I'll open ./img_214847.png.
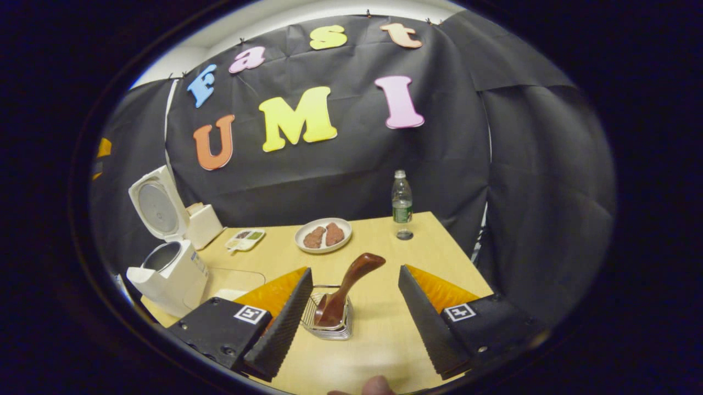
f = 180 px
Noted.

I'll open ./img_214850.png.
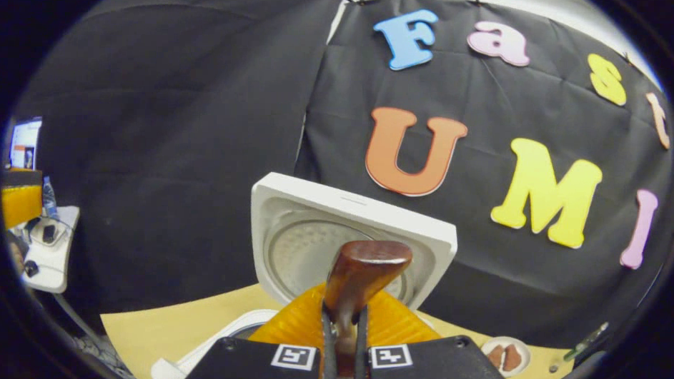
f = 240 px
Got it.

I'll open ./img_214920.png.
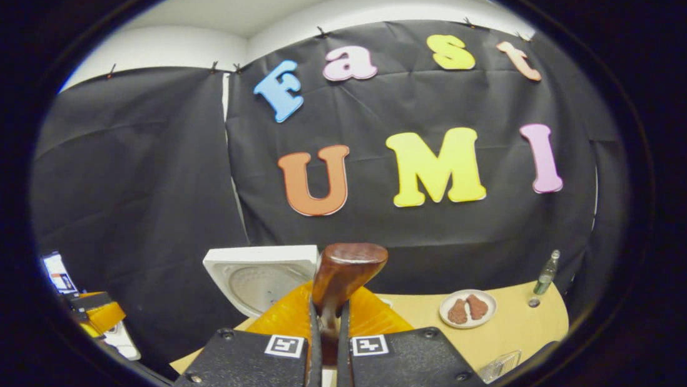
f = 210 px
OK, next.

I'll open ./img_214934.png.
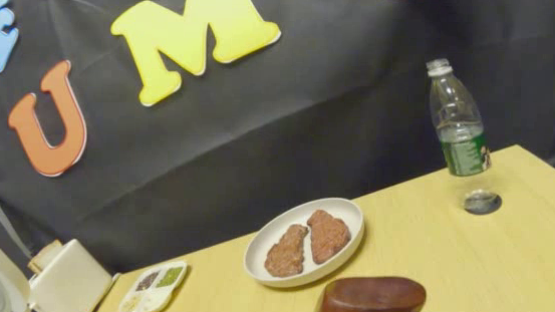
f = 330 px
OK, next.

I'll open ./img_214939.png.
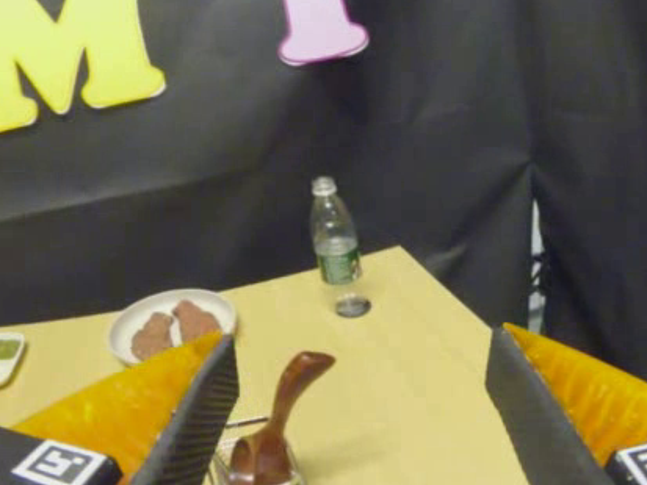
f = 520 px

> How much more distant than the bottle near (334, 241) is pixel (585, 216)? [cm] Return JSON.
{"answer_cm": 26.2}
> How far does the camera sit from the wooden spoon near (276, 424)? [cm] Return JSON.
{"answer_cm": 40.2}
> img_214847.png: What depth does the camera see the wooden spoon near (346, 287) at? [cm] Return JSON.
{"answer_cm": 21.9}
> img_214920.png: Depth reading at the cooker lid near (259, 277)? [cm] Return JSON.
{"answer_cm": 29.4}
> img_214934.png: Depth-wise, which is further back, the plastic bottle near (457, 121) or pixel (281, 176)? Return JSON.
{"answer": "pixel (281, 176)"}
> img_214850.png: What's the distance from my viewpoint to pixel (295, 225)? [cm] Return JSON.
{"answer_cm": 22.9}
